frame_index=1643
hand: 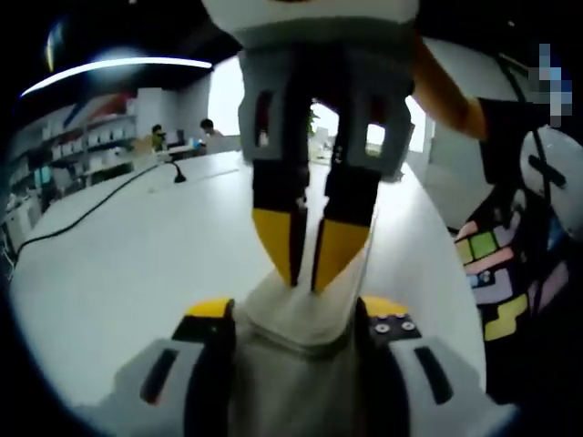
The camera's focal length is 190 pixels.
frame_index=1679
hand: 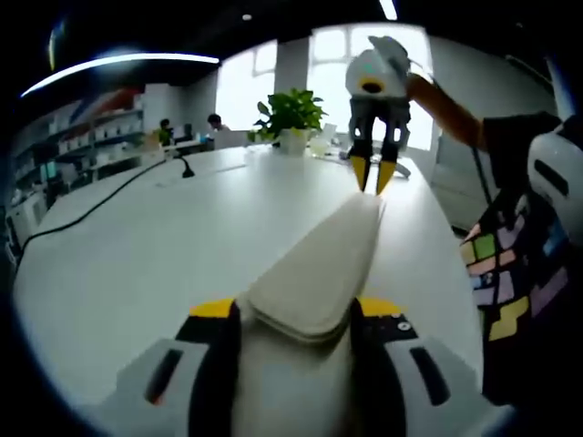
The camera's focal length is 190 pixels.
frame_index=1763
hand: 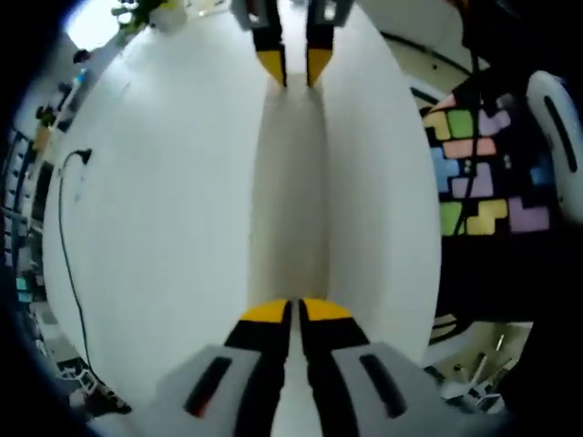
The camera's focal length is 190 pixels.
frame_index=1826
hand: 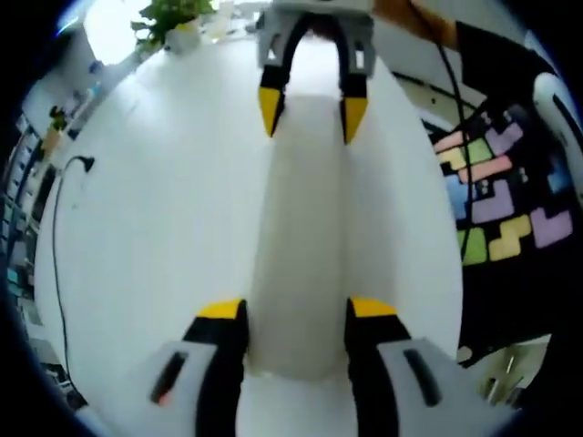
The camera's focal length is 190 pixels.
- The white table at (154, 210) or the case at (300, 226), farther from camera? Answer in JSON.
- {"estimate": "white table"}
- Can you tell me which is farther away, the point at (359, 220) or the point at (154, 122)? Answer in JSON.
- {"estimate": "point at (154, 122)"}
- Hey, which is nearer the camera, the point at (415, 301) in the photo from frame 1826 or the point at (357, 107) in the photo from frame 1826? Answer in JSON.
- {"estimate": "point at (415, 301) in the photo from frame 1826"}
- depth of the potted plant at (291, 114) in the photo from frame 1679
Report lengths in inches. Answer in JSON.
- {"estimate_in": 34}
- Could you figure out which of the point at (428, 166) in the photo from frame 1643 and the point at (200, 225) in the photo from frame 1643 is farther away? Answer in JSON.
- {"estimate": "point at (428, 166) in the photo from frame 1643"}
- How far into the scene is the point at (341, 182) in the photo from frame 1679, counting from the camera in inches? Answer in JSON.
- {"estimate_in": 17}
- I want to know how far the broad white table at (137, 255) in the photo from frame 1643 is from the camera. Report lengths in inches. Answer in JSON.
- {"estimate_in": 6}
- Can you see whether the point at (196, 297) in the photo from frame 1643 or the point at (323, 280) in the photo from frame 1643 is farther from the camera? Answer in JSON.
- {"estimate": "point at (196, 297) in the photo from frame 1643"}
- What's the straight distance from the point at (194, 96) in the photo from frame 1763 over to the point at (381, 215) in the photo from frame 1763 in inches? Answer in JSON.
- {"estimate_in": 11}
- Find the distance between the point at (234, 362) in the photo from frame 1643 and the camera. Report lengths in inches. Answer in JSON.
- {"estimate_in": 3}
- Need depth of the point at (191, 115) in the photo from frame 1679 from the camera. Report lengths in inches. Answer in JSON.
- {"estimate_in": 159}
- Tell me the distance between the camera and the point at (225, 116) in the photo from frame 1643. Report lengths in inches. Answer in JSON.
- {"estimate_in": 132}
